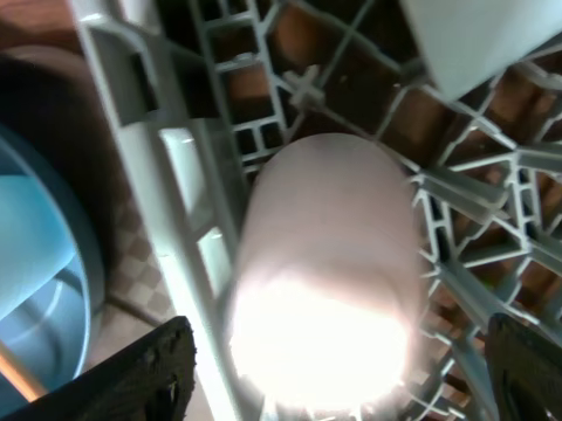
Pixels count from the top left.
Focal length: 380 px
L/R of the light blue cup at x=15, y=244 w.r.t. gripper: left
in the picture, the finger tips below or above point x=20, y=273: below
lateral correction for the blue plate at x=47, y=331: left
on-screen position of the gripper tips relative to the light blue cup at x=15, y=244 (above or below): below
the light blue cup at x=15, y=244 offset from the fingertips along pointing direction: 65 millimetres
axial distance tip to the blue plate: 101 millimetres
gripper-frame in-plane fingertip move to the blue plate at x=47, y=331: left by 171 millimetres, down by 90 millimetres
